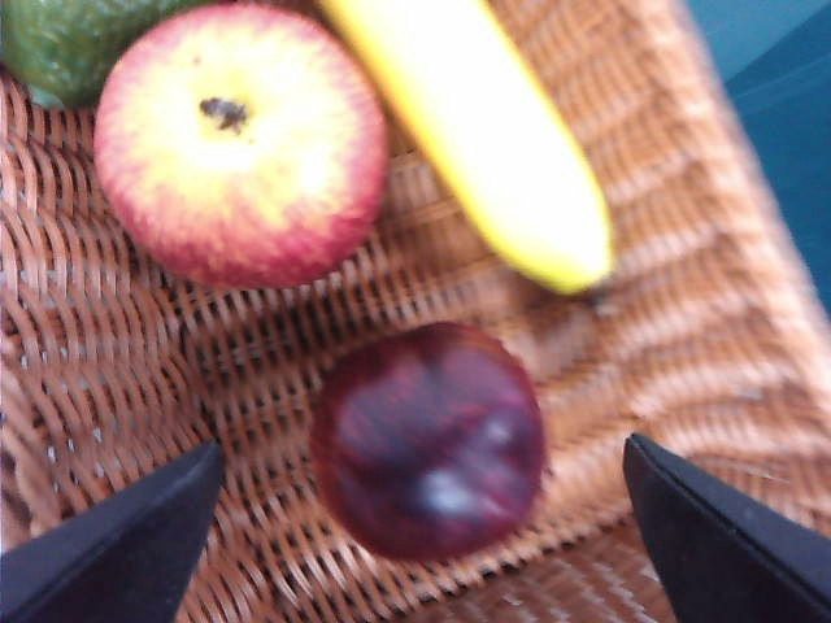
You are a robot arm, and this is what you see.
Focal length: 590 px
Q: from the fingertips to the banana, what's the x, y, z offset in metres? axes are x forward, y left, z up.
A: (0.035, -0.012, 0.078)
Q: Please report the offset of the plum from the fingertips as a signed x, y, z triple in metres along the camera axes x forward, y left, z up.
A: (0.002, 0.000, 0.002)
